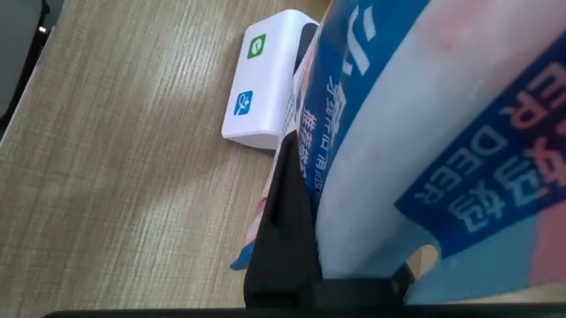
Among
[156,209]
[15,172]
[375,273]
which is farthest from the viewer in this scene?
[156,209]

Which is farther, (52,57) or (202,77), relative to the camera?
(202,77)

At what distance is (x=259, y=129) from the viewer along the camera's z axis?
17.5 centimetres

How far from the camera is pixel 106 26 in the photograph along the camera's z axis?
0.517 feet

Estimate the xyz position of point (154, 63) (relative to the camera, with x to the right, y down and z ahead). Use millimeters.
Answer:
(-79, -58, 174)

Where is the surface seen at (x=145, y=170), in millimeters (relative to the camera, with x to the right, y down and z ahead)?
(-82, 7, 171)

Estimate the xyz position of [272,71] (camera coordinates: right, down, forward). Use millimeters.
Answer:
(-6, -52, 170)

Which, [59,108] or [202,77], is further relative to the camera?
[202,77]

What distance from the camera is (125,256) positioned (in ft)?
0.54

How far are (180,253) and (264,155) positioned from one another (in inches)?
3.65

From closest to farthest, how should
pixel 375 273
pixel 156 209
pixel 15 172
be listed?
pixel 375 273 → pixel 15 172 → pixel 156 209

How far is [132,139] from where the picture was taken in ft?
0.55

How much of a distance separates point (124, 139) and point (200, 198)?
2.35 inches

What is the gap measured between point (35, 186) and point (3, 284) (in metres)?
0.05

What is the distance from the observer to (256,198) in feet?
0.73

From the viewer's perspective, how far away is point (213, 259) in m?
0.20

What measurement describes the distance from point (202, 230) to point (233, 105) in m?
0.09

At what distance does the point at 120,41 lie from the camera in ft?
0.53

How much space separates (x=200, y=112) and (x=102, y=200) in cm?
7.9

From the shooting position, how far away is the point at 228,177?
0.21 metres

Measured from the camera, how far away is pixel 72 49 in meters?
0.15
